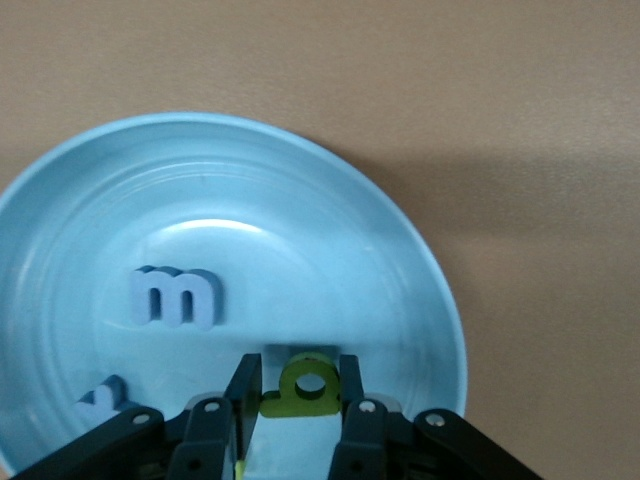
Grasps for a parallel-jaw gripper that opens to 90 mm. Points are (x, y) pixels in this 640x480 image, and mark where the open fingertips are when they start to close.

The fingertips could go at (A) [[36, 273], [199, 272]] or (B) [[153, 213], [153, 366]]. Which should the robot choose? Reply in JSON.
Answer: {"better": "B", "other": "finger_hits_object"}

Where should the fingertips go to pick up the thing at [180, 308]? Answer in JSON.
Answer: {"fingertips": [[176, 242], [180, 347]]}

